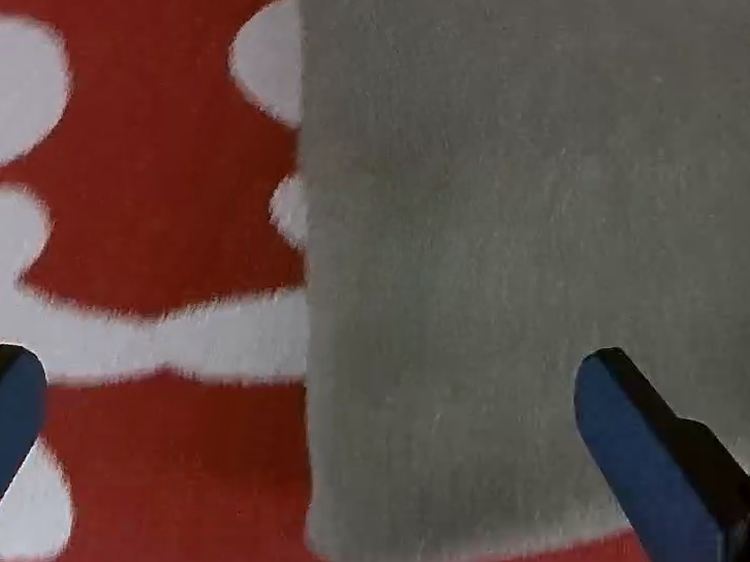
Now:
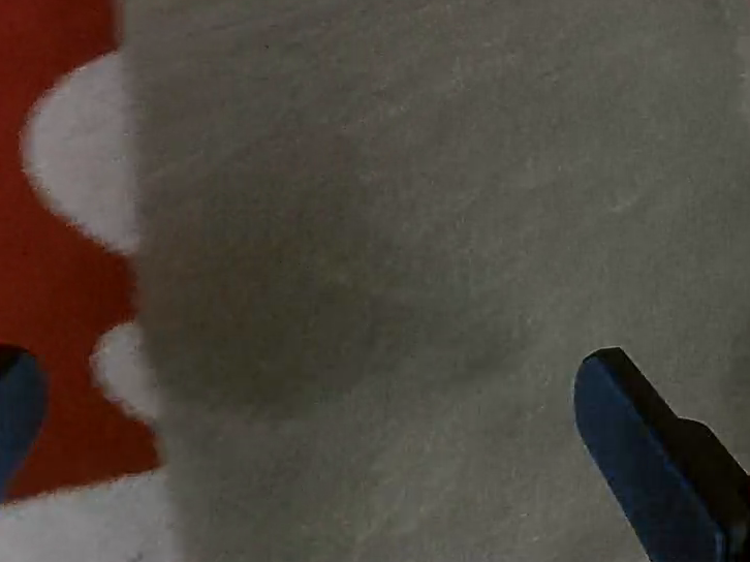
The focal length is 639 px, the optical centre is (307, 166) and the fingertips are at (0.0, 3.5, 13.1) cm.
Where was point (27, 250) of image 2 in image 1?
[226, 128]
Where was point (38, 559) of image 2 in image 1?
[205, 357]
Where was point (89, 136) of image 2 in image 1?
[275, 50]
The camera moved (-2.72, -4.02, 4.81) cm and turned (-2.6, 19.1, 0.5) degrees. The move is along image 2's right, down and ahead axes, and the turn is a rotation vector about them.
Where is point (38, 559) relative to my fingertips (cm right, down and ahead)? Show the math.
Same point in image 1: (205, 357)
Lens distortion: too large to triangulate
Estimated depth ≈ 11.8 cm
Right of the camera ≈ -6.2 cm
Down from the camera ≈ 9.1 cm
Offset = (right, down, depth) - fingertips = (-6.2, 9.1, 11.8) - (0.0, 3.5, 13.1) = (-6.2, 5.6, -1.3) cm
Between the fingers? no
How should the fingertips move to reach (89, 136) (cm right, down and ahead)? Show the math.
Same point in image 1: (275, 50)
Lens distortion: small
With the camera's turn undone = (275, 50) rotated by (2.6, -19.1, -0.5) degrees = (46, 11)
Parallax in y = 11 - 136 = -125 px
Pixels from centre = 11 - 166 = -155 px
Depth = (focal length * move down - pixels from centre * move ahead) / parallax = (639 * (-4.02) - (-155) * 4.81) / (-125) = (-2568.78 - (-745.55)) / (-125) = -1823.23 / (-125) = 14.6 cm
Right of the camera ≈ -5.2 cm
Down from the camera ≈ -0.7 cm
Offset = (right, down, depth) - fingertips = (-5.2, -0.7, 14.6) - (0.0, 3.5, 13.1) = (-5.2, -4.2, 1.5) cm
Between the fingers? no
